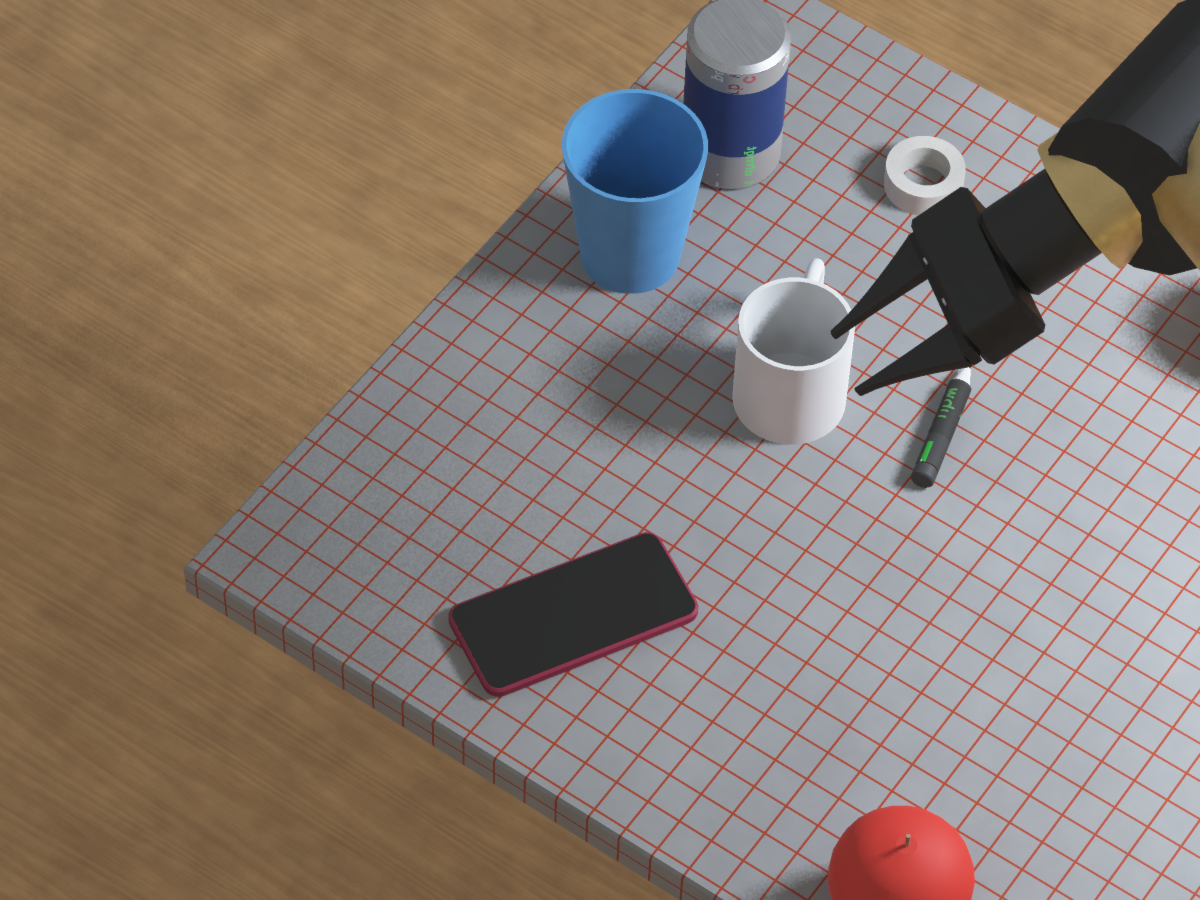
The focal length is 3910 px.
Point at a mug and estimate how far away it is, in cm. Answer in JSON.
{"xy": [792, 359], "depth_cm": 247.7}
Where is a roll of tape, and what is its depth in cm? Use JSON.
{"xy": [922, 156], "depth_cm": 256.8}
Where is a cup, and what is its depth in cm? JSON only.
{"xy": [633, 185], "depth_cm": 252.2}
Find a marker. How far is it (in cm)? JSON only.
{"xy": [942, 430], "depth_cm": 243.4}
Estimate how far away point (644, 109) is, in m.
2.47
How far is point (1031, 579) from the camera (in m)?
2.39
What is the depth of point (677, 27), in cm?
363.3
